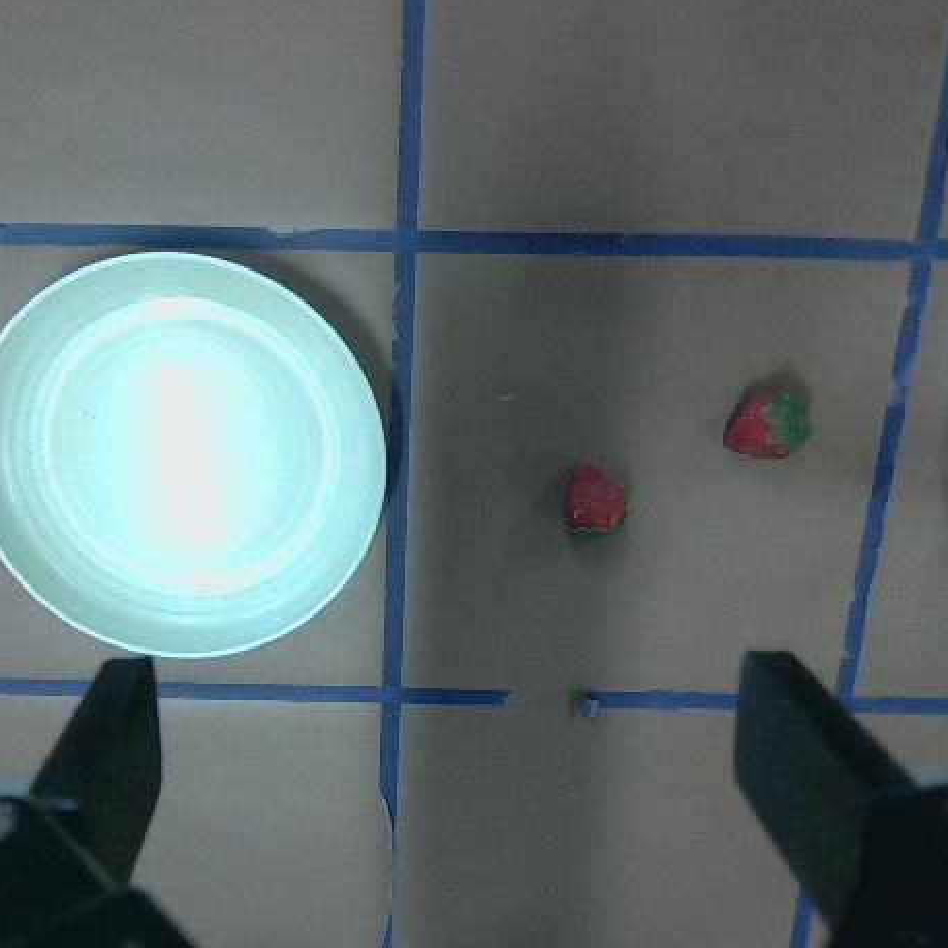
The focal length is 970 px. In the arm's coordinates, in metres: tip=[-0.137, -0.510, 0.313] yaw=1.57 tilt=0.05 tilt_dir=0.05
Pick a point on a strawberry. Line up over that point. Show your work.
Strawberry: pixel (769, 422)
Going straight down, the gripper lands at: (412, 364)
Offset right in the image ≈ 0.161 m
Offset up in the image ≈ -0.024 m
Image right, in the arm's axes = (cos(yaw), sin(yaw)) = (cos(1.57), sin(1.57)) = (0.001, 1.000)
Image up, in the arm's axes = (-sin(yaw), cos(yaw)) = (-1.000, 0.001)
Move = offset right × image right + offset up × image up = 0.161 × (0.001, 1.000) + (-0.024) × (-1.000, 0.001) = (0.024, 0.161) m
Goal = tip + move = (-0.137, -0.510) + (0.024, 0.161) = (-0.113, -0.349) m
Distance to move = √(0.024² + 0.161²) = 0.163 m
Lined up before the move (within 0.02 m)? 0.163 ≥ 0.02, so no
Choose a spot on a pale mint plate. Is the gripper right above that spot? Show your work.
Pale mint plate: pixel (178, 451)
Going straight down, the gripper lands at: (412, 364)
Offset right in the image ≈ -0.114 m
Offset up in the image ≈ -0.040 m
Image right, in the arm's axes = (cos(yaw), sin(yaw)) = (cos(1.57), sin(1.57)) = (0.001, 1.000)
Image up, in the arm's axes = (-sin(yaw), cos(yaw)) = (-1.000, 0.001)
Move = offset right × image right + offset up × image up = -0.114 × (0.001, 1.000) + (-0.040) × (-1.000, 0.001) = (0.040, -0.114) m
Goal = tip + move = (-0.137, -0.510) + (0.040, -0.114) = (-0.097, -0.624) m
Distance to move = √(0.040² + (-0.114)²) = 0.121 m
Lined up (within 0.02 m)? 0.121 ≥ 0.02, so no
